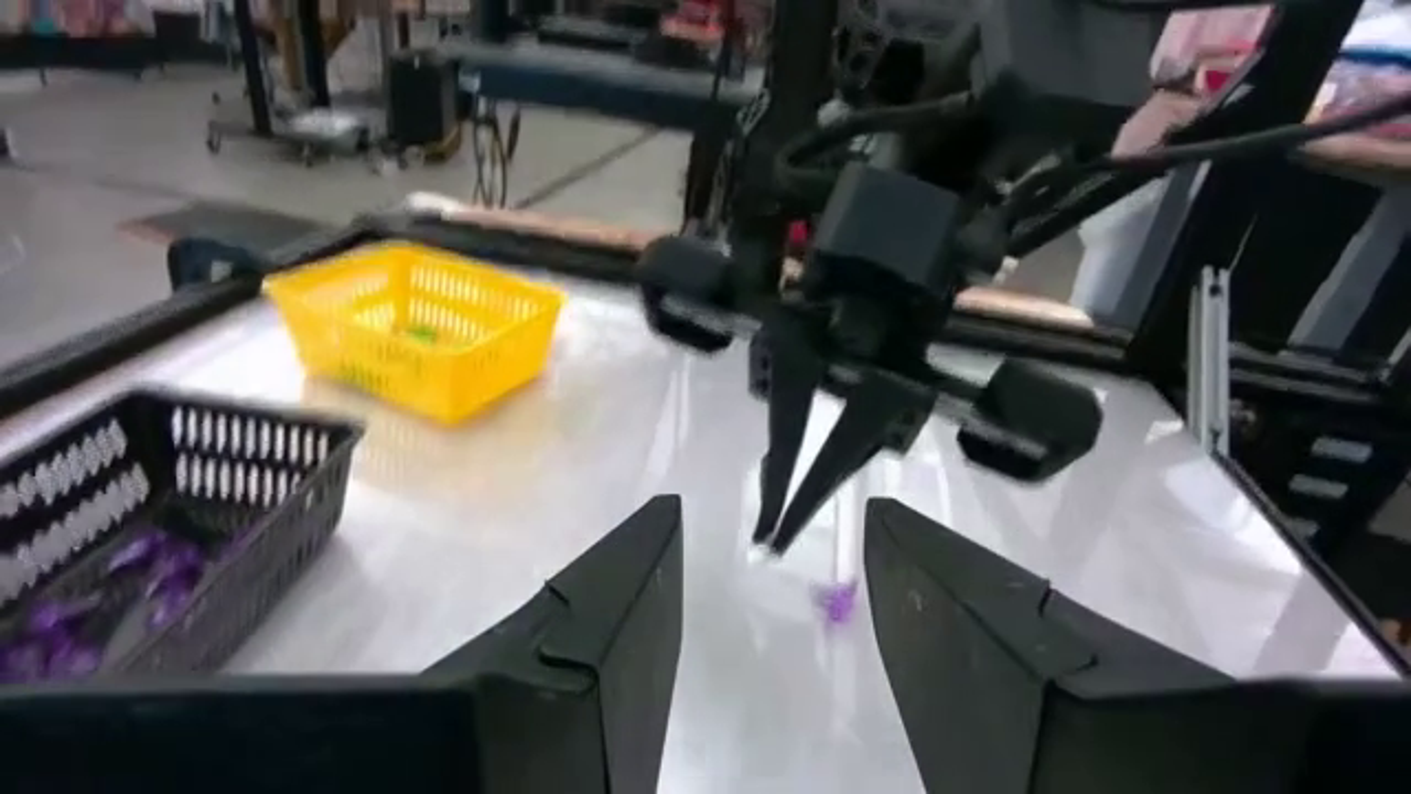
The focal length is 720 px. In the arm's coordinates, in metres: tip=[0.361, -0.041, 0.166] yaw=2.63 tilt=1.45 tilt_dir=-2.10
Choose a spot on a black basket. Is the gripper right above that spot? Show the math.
Black basket: pixel (212, 475)
Going straight down, the gripper lands: below the picture
Gap right in the picture ~ -0.223 m
Gap up in the picture ~ 0.188 m
Picture right, in the arm's axes = (cos(yaw), sin(yaw)) = (cos(2.63), sin(2.63)) = (-0.872, 0.490)
Picture up, in the arm's axes = (-sin(yaw), cos(yaw)) = (-0.490, -0.872)
Move = gap right * picture right + gap up * picture up = -0.223 * (-0.872, 0.490) + 0.188 * (-0.490, -0.872) = (0.102, -0.273) m
New position = tip + move = (0.361, -0.041) + (0.102, -0.273) = (0.463, -0.314) m
Length of the move = sqrt(0.102**2 + (-0.273)**2) = 0.291 m
Lined up (within 0.02 m)? 0.291 >= 0.02, so no
